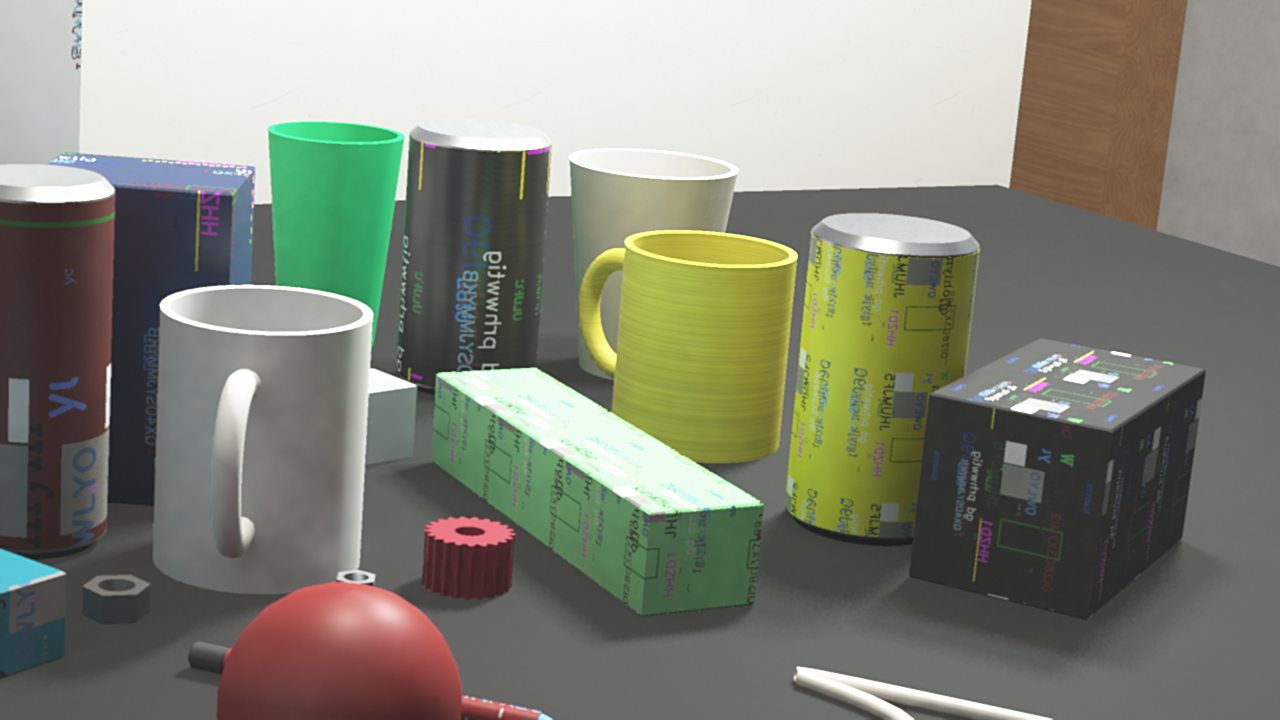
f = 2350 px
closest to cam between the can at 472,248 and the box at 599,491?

The box

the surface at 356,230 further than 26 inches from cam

Yes

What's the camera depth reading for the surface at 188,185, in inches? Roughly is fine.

35 inches

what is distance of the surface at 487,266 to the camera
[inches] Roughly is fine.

42 inches

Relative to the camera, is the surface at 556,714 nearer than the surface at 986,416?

Yes

